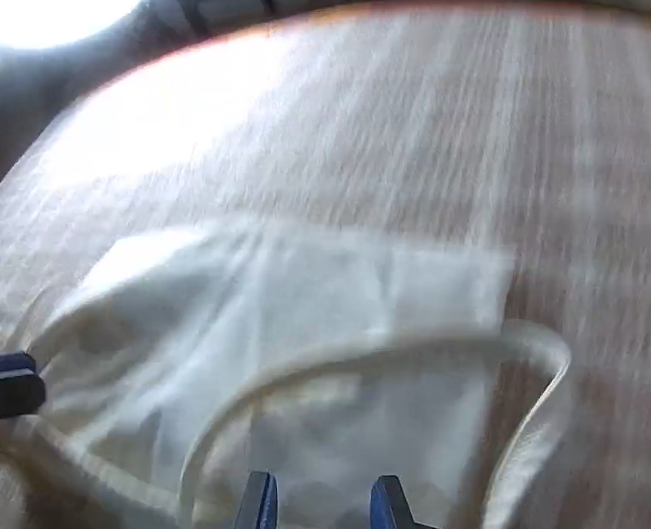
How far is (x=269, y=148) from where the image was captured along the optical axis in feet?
0.973

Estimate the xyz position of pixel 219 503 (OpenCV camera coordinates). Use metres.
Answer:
(-0.039, 0.086, 0.154)

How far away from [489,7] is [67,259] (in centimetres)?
39.7

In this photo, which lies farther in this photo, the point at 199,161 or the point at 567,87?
the point at 199,161

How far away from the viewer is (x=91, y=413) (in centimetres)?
19.5

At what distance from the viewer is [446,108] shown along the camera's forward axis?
0.885 feet

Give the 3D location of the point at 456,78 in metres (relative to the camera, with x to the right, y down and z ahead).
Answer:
(0.085, -0.125, 0.289)

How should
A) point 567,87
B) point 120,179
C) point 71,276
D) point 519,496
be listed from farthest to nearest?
point 120,179
point 71,276
point 567,87
point 519,496

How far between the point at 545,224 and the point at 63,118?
0.610 m

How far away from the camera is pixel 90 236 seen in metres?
0.314

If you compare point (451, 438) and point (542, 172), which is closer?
point (451, 438)

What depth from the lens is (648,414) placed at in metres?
0.135

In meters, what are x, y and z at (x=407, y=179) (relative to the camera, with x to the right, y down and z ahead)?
(0.042, -0.044, 0.239)

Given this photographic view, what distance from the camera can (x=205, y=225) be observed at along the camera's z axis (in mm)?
265

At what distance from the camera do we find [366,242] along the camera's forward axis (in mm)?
216

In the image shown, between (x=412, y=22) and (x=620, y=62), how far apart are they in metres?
0.173

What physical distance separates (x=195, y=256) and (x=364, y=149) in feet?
0.364

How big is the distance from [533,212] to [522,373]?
3.19 inches

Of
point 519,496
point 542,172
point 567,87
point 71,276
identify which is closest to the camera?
point 519,496

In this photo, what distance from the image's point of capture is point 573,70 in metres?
0.269

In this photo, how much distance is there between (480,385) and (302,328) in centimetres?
7.4

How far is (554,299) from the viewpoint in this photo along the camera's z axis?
17.4 cm

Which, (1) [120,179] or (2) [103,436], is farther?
(1) [120,179]
